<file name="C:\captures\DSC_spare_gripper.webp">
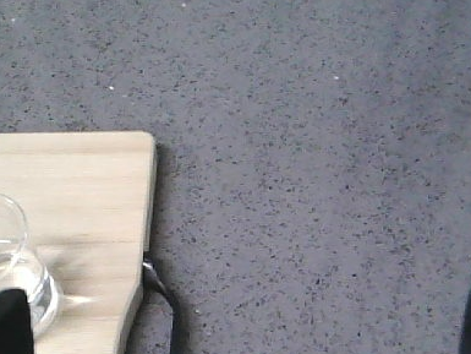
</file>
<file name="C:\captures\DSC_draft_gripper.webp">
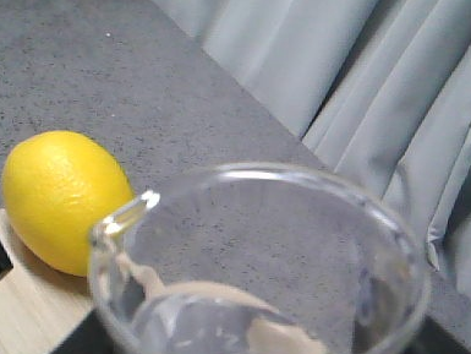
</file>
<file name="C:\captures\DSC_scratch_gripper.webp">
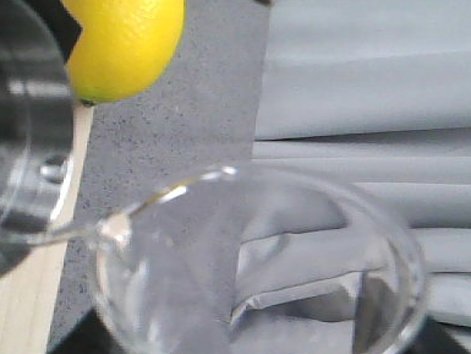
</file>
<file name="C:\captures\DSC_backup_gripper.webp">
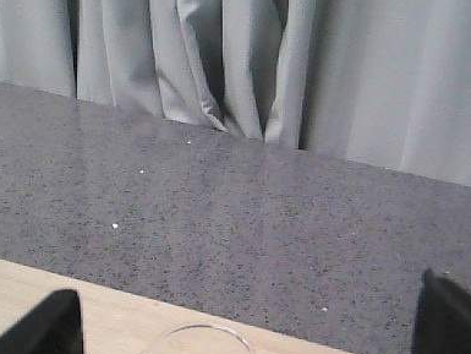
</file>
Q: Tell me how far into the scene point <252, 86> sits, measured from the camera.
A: 652 millimeters.
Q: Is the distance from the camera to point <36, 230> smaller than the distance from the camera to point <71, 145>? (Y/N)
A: Y.
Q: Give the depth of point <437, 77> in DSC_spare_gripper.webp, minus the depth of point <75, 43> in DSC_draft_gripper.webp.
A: -197 millimeters.
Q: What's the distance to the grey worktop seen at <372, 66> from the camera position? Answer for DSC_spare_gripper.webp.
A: 418 millimeters.
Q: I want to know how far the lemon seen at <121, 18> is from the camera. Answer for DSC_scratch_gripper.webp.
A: 283 millimeters.
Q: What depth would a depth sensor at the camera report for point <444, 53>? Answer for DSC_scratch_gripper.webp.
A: 644 millimeters.
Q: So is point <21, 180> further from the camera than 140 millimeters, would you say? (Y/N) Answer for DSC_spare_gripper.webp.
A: Y.
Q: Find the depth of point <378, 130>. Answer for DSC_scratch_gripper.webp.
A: 655 millimeters.
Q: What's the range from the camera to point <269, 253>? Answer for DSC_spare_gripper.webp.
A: 326 millimeters.
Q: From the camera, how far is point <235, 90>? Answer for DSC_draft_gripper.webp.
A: 705 millimeters.
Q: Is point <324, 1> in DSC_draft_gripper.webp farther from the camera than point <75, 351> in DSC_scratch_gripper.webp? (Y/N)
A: Y.
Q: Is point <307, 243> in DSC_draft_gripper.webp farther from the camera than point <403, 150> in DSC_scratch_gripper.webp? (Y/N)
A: N.
